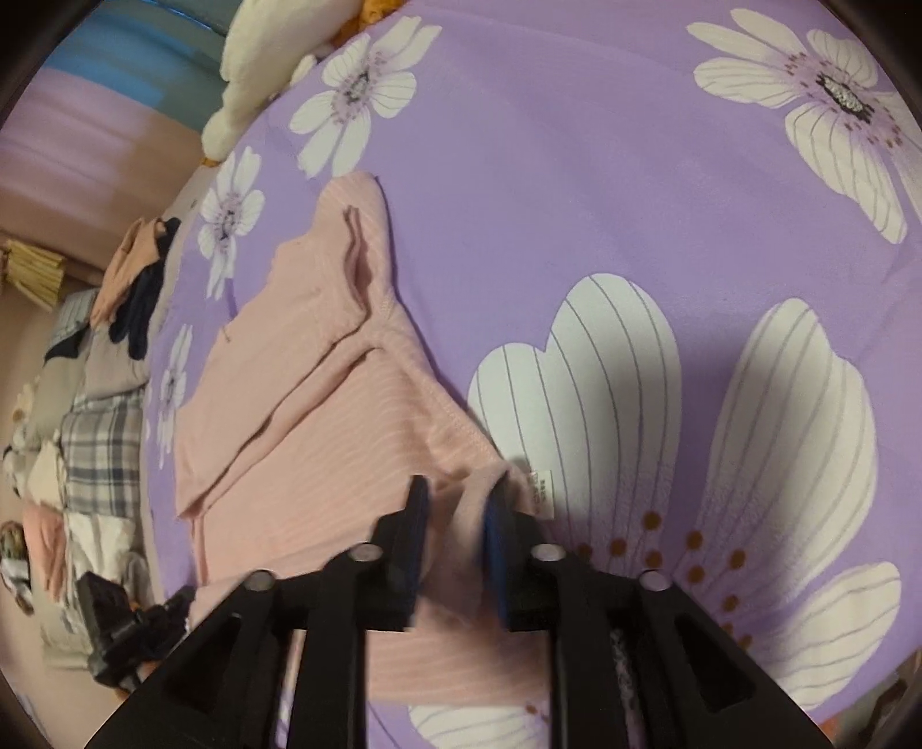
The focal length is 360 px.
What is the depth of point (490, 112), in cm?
17.5
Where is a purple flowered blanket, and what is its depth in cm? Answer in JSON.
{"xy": [657, 230], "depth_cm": 11.3}
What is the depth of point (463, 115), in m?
0.19
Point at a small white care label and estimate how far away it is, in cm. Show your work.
Location: (542, 479)
Edges: (539, 470), (544, 520)
Size in the image = sqrt((544 - 539)^2 + (520 - 470)^2) = 50 px
True size: about 1.8 cm
Depth = focal length * true size / size in the image = 360 * 1.8 / 50 = 13.0 cm
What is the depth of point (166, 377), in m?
0.54
